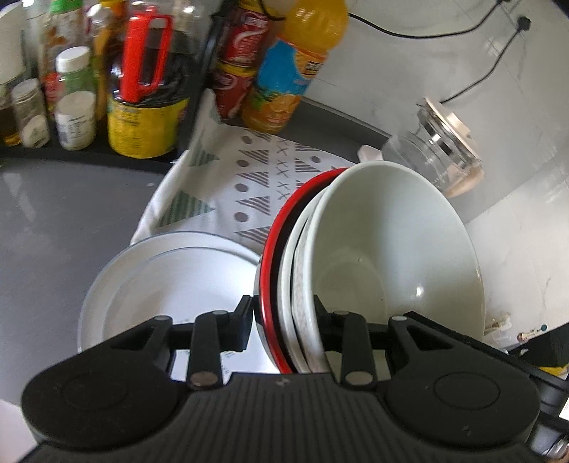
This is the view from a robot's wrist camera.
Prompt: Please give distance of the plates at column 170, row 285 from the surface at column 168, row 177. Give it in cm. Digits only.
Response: 11.6

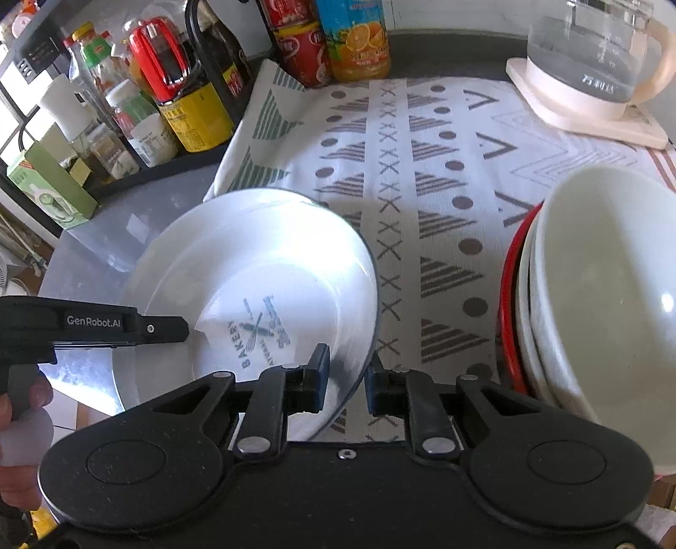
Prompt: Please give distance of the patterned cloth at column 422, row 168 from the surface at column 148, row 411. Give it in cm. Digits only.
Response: 27.3

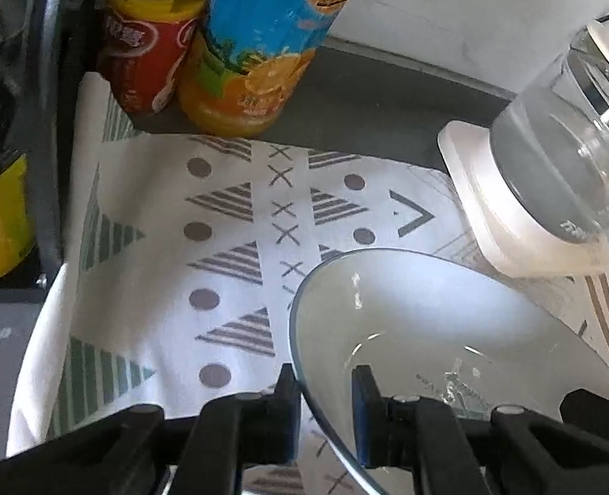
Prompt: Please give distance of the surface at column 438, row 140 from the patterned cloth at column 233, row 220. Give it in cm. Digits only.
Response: 23.0

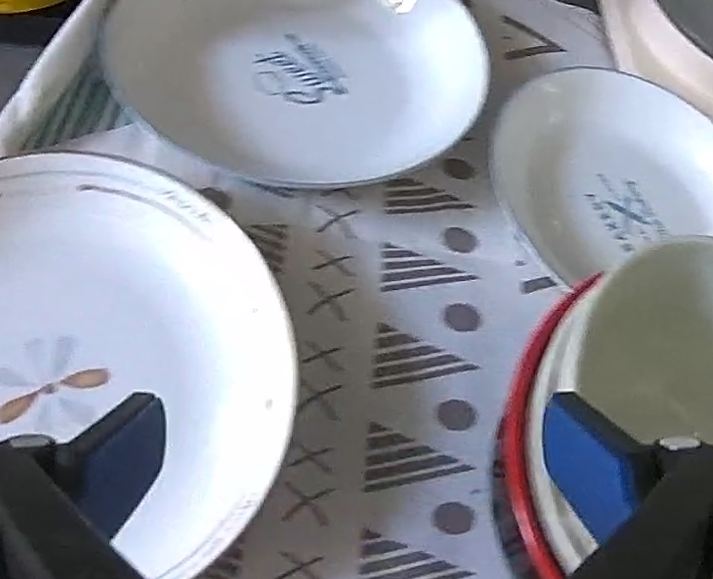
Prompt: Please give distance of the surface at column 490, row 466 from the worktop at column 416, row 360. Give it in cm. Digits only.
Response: 5.7

